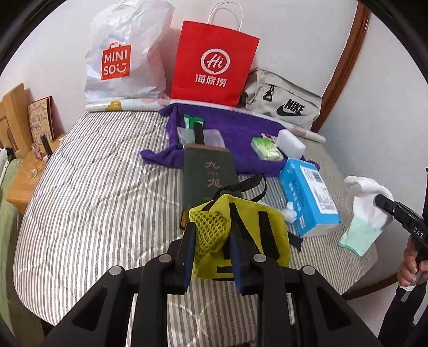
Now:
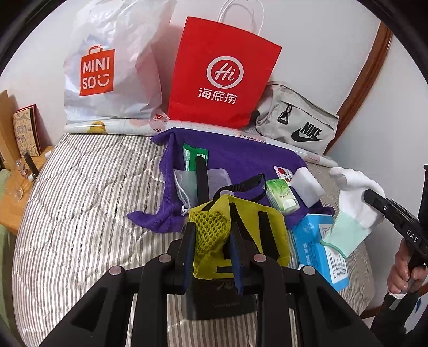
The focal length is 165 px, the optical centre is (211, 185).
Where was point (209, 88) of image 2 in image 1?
[203, 74]
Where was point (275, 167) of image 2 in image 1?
[263, 134]
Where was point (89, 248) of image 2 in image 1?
[105, 181]
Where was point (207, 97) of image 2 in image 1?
[202, 81]
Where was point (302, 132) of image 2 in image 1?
[286, 108]
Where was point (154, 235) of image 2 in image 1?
[160, 169]
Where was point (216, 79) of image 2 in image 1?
[208, 67]
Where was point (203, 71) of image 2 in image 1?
[198, 61]
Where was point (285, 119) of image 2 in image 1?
[270, 97]
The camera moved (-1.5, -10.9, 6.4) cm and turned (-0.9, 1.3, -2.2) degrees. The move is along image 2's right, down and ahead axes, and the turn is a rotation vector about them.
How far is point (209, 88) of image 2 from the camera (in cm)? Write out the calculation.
In image 1: (203, 74)
Lens distortion: too large to triangulate
Estimated depth: about 34.0 cm
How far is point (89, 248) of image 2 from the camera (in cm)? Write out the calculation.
In image 1: (105, 181)
Lens distortion: too large to triangulate
Estimated depth: about 17.4 cm
